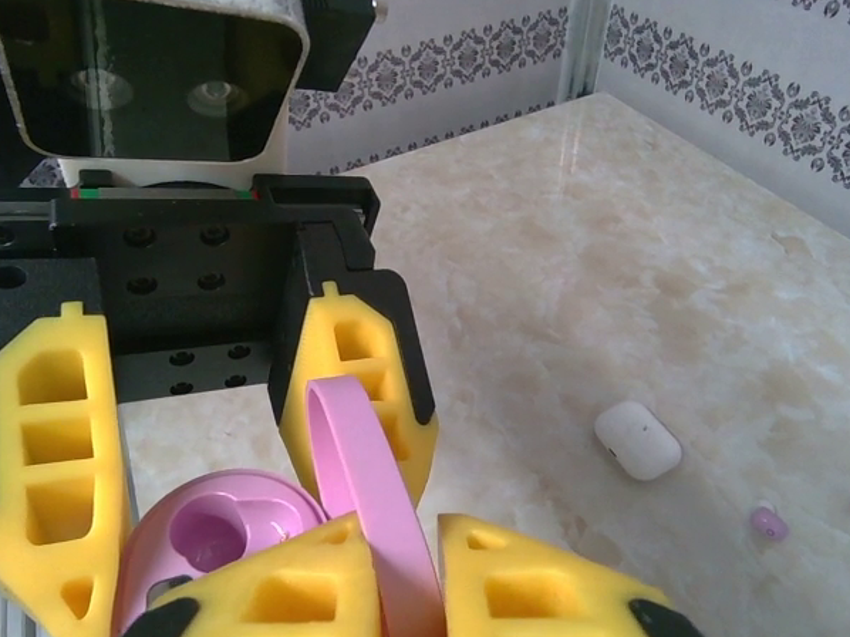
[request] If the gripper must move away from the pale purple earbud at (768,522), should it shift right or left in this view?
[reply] left
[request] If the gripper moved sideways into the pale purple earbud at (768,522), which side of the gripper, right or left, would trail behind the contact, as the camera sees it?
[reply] left
